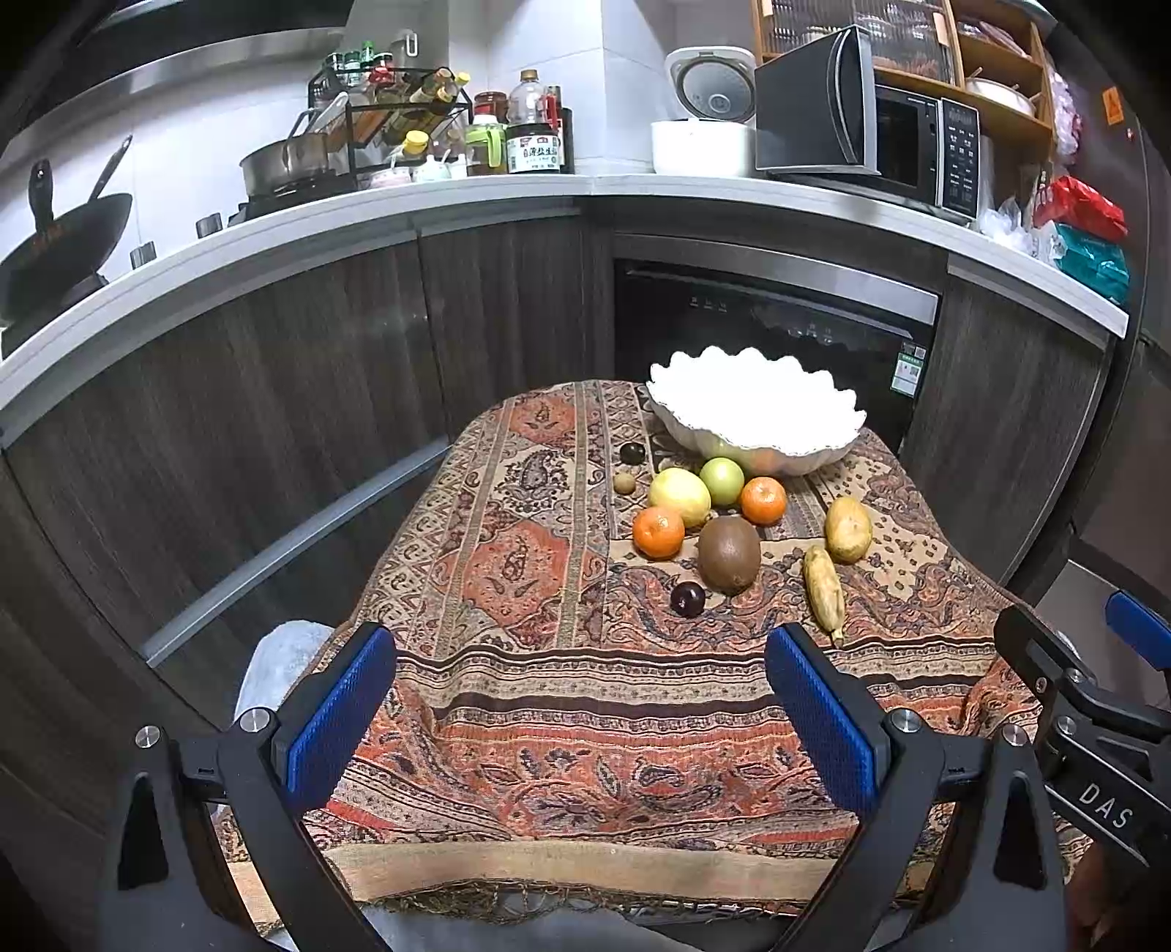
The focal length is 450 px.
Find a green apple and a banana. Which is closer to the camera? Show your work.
Green apple: at (721, 480), depth ≈ 43.8 cm
Banana: at (822, 586), depth ≈ 33.0 cm
Compare the depths: 33.0 < 43.8
Answer: banana
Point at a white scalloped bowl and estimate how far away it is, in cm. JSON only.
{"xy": [754, 413], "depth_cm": 59.1}
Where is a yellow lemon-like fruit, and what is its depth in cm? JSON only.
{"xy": [680, 496], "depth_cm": 40.8}
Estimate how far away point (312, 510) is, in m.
0.541
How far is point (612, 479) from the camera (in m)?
0.499
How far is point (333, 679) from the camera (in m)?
0.081
